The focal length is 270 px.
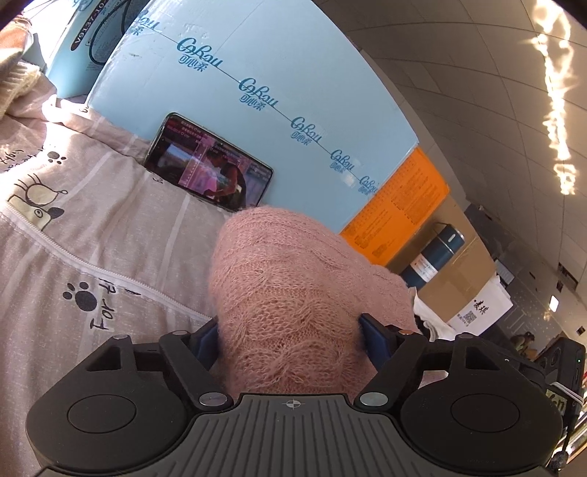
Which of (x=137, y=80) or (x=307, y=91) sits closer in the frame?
(x=137, y=80)

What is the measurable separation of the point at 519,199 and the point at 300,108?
453.1cm

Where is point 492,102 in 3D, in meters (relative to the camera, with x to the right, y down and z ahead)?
(2.108, -1.604, 2.017)

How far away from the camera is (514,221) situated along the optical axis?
12.732 ft

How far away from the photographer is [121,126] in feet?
0.758

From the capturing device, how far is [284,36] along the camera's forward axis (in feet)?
0.788

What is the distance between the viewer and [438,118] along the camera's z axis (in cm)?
349.1

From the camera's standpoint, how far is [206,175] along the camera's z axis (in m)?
0.297

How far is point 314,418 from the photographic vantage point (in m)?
0.054

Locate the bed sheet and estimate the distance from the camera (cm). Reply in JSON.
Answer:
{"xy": [95, 235], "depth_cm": 14.1}

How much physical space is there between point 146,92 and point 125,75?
0.033m

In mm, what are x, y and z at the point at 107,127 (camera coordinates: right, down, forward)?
(-190, -128, 209)

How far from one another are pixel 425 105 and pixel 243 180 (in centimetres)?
434.3

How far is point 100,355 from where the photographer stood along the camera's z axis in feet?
0.237

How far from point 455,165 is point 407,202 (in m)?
5.151

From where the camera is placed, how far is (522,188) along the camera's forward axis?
2830 mm

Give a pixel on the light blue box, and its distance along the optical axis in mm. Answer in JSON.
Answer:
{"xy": [256, 73], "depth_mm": 261}

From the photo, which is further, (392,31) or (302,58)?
(392,31)
